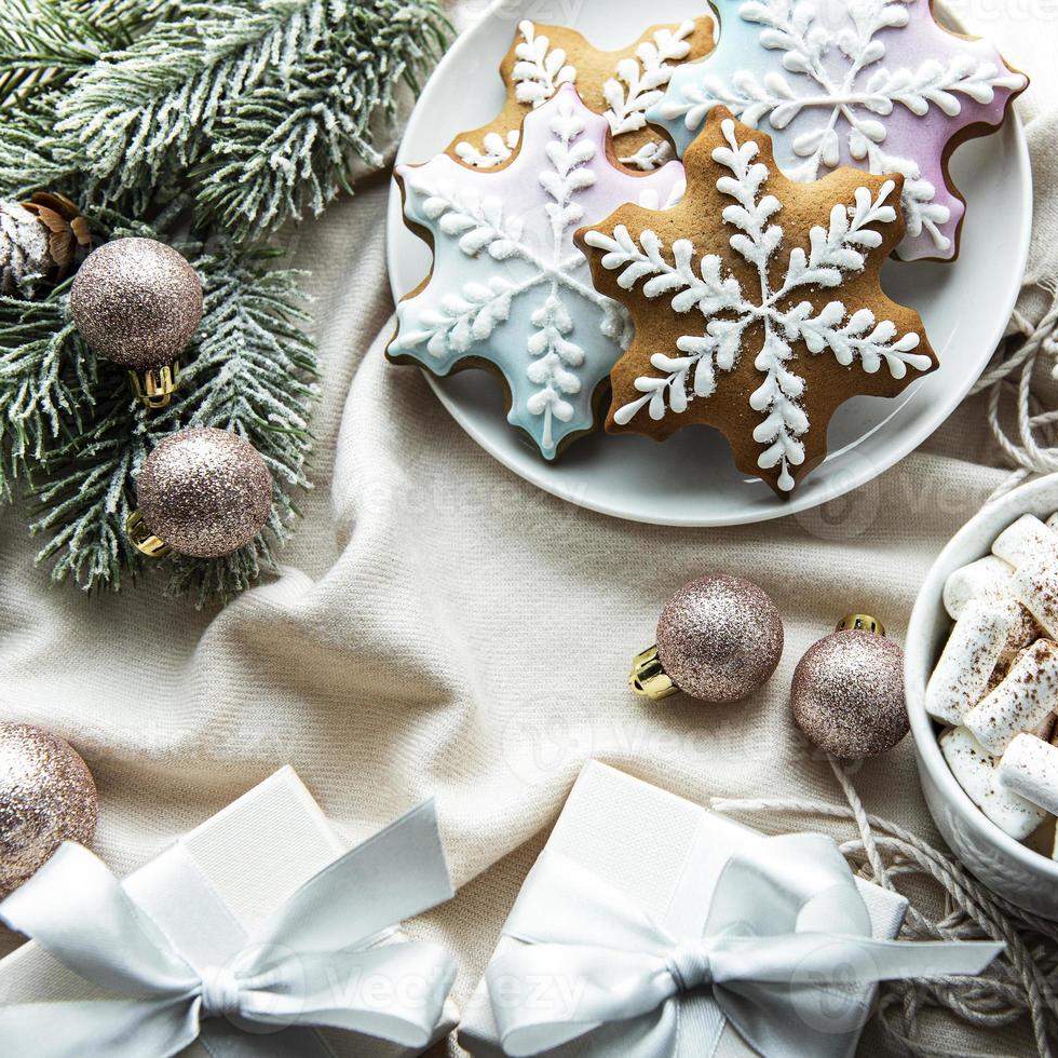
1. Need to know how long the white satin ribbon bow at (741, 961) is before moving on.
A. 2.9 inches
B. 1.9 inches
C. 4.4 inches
C
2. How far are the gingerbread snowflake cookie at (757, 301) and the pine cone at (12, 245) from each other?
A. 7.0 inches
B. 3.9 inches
A
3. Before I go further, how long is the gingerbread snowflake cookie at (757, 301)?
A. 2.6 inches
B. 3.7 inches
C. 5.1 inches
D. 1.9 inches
B
